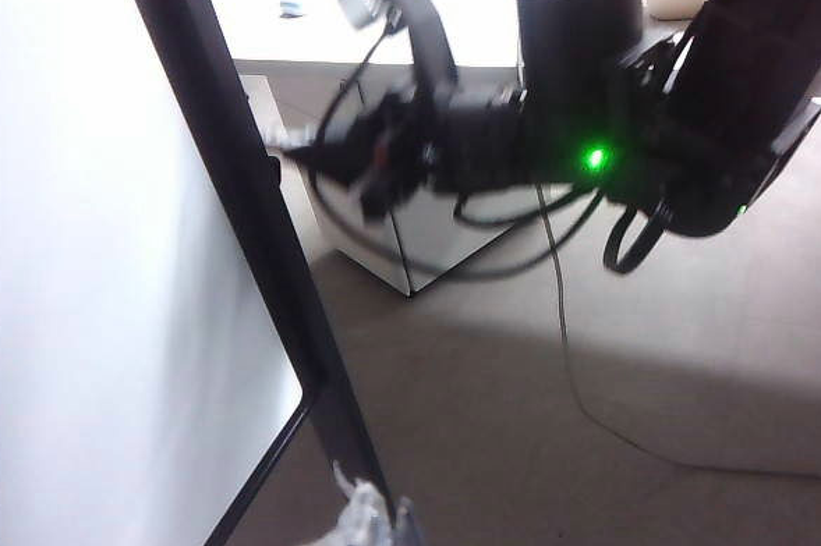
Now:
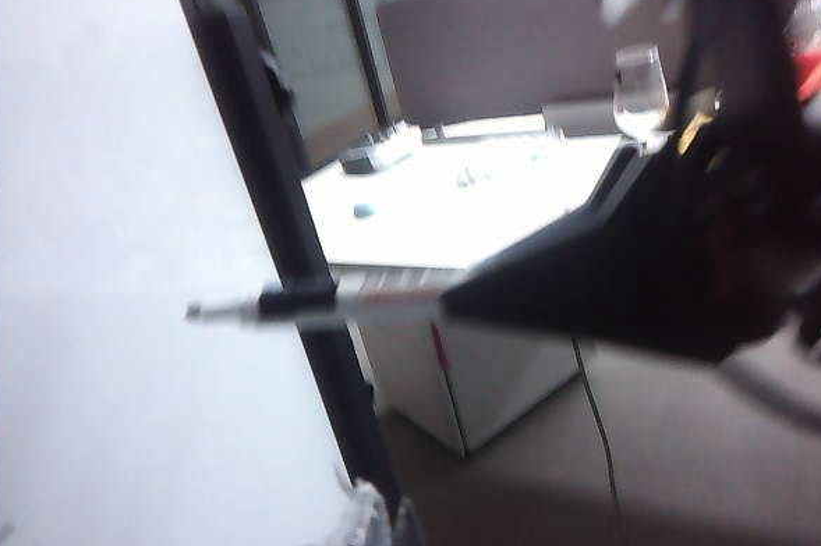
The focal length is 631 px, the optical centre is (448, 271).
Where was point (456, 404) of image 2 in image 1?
[402, 244]
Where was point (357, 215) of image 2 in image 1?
[284, 13]
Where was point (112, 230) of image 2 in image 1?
out of view
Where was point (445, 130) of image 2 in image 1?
out of view
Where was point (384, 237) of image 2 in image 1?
[315, 36]
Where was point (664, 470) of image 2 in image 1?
[610, 308]
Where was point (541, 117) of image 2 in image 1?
out of view
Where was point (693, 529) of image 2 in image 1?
[635, 363]
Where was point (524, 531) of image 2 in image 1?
[469, 366]
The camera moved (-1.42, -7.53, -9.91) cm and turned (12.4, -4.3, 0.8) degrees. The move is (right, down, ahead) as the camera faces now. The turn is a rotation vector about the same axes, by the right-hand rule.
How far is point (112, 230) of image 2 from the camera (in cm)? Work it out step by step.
Same point in image 1: out of view, so can't triangulate
Estimated depth ≈ 32.8 cm
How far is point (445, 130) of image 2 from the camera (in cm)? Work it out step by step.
Same point in image 1: out of view, so can't triangulate
Estimated depth ≈ 154.9 cm
